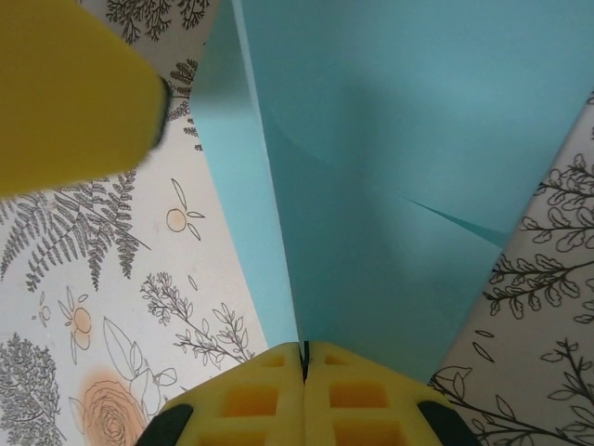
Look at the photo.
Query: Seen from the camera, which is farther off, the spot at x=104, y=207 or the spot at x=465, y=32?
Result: The spot at x=104, y=207 is further.
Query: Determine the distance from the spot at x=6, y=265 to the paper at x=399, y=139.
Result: Somewhere around 0.184 m.
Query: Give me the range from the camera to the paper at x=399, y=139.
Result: 0.088 m, roughly.
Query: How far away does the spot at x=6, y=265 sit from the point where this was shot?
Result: Roughly 0.167 m from the viewpoint.
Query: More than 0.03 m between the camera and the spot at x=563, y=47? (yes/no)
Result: yes
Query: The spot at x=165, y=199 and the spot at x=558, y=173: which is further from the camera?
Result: The spot at x=165, y=199 is deeper.
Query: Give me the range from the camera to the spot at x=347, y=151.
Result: The spot at x=347, y=151 sits about 0.094 m away.
